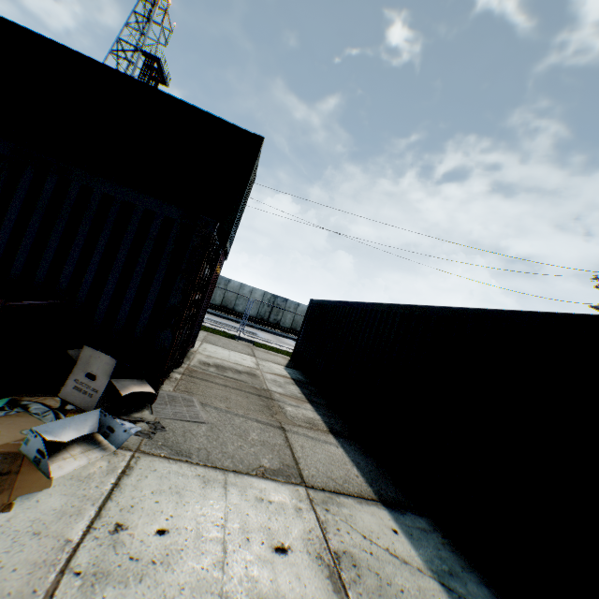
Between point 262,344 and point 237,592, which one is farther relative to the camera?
point 262,344

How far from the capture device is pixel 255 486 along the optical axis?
343cm

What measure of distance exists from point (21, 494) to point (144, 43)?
47.7 meters

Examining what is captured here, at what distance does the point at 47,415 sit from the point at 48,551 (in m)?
1.96

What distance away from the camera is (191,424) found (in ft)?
14.4

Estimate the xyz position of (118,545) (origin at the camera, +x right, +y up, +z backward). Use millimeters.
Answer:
(-1319, -1790, -2182)

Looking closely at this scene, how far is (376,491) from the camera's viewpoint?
4246 millimetres

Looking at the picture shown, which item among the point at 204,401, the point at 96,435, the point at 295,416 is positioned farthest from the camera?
the point at 295,416

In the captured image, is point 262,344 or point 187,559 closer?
point 187,559

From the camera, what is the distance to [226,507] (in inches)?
115

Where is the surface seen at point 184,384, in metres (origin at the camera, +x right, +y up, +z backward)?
(-2.29, -1.69, -5.99)

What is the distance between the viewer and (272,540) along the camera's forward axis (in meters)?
2.71

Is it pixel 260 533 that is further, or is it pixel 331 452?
pixel 331 452

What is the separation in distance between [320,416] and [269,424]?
182cm

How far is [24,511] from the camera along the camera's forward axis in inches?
86.6

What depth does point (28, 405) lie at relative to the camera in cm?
351

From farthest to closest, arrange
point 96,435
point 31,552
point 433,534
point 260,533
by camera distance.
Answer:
point 433,534 > point 96,435 > point 260,533 > point 31,552

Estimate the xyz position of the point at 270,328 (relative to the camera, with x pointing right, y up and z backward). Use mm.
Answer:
(-2819, -2912, -29578)

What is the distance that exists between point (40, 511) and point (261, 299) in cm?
2785

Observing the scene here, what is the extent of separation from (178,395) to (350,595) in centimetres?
393

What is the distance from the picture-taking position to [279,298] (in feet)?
99.7

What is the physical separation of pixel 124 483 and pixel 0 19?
31.6 feet

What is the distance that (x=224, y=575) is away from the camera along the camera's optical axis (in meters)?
2.22
